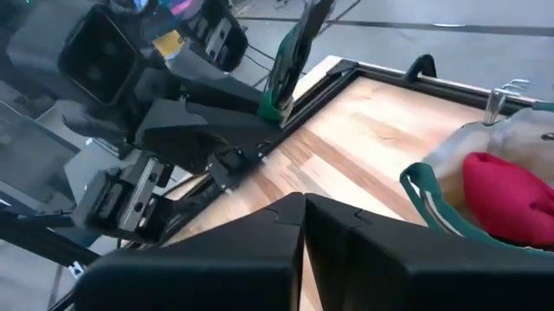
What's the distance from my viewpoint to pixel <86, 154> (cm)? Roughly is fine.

around 111 cm

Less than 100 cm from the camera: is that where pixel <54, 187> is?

no

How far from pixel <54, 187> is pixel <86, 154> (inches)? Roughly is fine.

around 38 in

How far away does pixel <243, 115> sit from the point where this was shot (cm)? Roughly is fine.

around 15 cm

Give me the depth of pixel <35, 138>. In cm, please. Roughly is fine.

around 174 cm

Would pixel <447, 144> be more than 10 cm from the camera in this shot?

yes

